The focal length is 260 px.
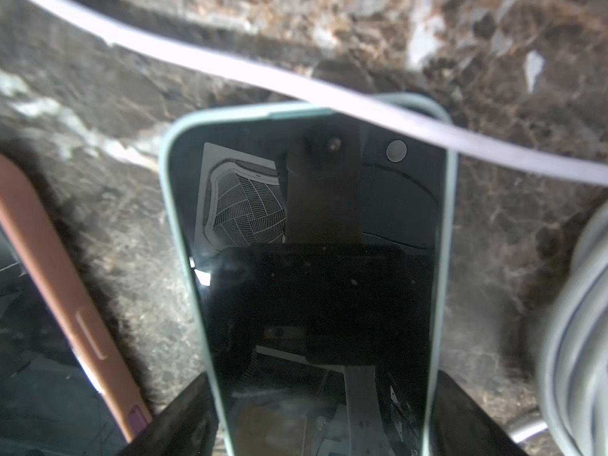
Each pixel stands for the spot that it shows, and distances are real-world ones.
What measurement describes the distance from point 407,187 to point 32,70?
0.343 feet

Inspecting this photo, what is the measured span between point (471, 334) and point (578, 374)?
0.094 feet

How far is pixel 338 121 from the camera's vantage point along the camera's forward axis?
0.067m

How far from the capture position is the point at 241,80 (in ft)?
0.223

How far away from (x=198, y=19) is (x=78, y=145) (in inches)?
1.87

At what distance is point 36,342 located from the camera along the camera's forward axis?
9.1cm

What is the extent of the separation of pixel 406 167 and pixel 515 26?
0.041 m

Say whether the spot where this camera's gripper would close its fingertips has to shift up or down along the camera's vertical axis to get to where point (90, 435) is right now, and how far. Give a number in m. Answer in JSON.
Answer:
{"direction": "down", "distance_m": 0.023}

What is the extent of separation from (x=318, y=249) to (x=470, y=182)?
0.158 feet

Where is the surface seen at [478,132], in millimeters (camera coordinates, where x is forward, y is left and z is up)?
(68, -49, 25)

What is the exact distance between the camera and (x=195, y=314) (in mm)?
80

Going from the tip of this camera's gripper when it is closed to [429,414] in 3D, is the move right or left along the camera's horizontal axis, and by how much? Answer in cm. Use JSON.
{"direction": "right", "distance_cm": 3.5}

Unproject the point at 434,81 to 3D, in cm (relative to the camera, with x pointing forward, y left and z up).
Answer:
(6.6, -3.5, 3.6)

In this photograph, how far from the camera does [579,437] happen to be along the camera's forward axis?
0.077 metres

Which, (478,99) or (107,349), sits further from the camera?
(107,349)

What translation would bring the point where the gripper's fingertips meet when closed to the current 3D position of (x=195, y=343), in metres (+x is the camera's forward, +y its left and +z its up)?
(0.001, 0.045, 0.013)

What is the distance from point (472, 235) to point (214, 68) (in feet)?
0.282

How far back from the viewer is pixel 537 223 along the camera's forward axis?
74 mm

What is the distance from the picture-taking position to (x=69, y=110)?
0.246ft

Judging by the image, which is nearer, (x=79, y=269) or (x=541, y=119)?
(x=541, y=119)

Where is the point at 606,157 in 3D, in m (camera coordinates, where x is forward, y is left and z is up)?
(0.068, -0.086, 0.019)

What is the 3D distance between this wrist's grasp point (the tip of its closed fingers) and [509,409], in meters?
0.076

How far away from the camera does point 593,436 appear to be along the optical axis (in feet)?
0.252

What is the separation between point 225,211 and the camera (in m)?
0.074
